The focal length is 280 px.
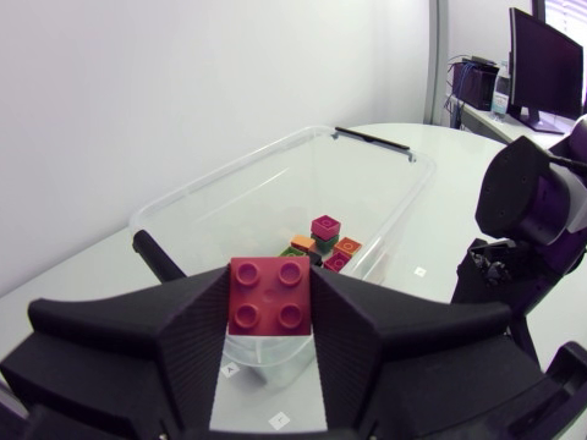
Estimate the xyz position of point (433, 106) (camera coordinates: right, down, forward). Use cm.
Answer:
(51.4, -39.3, 84.9)

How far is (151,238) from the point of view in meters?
0.192

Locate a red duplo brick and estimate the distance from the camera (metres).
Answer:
(270, 287), 0.101 metres

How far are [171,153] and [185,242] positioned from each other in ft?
1.049

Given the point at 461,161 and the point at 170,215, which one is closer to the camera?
the point at 170,215

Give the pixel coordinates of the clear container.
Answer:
(254, 183)

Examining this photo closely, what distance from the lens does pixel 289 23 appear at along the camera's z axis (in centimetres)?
56.2

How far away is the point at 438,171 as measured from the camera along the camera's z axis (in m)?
0.612

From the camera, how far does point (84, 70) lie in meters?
0.316

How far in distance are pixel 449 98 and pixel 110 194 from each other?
1.507 metres

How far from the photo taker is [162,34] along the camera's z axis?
38.4 cm

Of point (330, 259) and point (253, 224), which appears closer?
point (253, 224)

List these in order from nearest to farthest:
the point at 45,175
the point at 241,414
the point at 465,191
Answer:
the point at 241,414 < the point at 45,175 < the point at 465,191

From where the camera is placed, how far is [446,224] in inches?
18.18

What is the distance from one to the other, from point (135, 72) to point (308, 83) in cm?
46.5

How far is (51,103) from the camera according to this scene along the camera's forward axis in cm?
29.7

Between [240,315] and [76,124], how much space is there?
0.475m

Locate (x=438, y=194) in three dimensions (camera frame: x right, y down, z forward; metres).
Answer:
(0.311, -0.048, 0.535)

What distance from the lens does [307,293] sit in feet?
0.332
